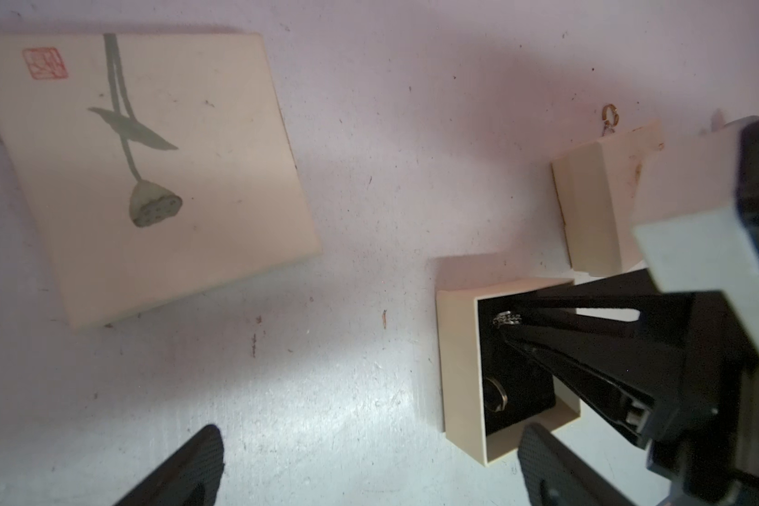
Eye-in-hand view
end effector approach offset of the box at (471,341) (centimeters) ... 7.0
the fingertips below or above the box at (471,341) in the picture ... below
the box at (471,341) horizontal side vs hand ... right
